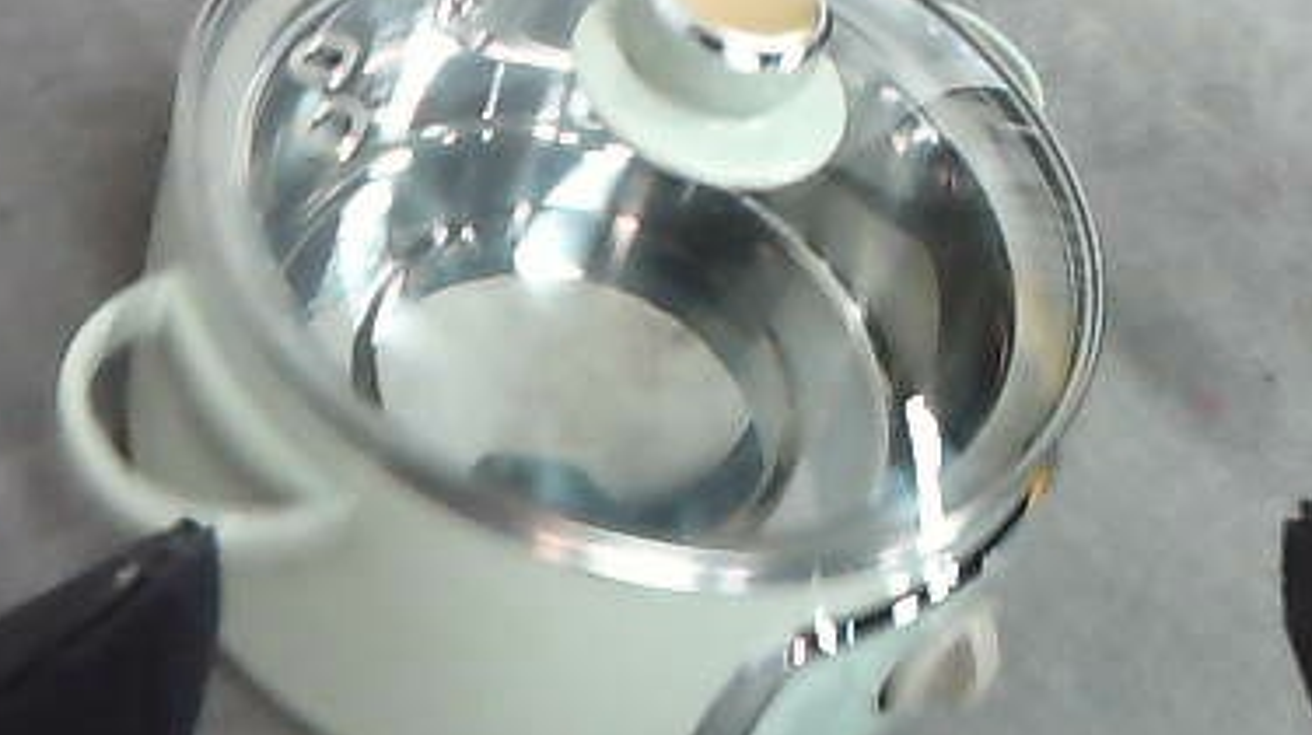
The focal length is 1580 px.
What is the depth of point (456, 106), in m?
0.468
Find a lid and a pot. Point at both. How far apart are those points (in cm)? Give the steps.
Lid: pixel (624, 204), depth ≈ 51.8 cm
Pot: pixel (607, 330), depth ≈ 53.1 cm
Gap in the image plane ≈ 4.3 cm
Depth gap = 53.1 − 51.8 = 1.3 cm
Distance = √(gap in the image plane² + depth gap²) = √(4.3² + 1.3²) = 4.5 cm
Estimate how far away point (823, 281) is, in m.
0.515
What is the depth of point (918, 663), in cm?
38.3
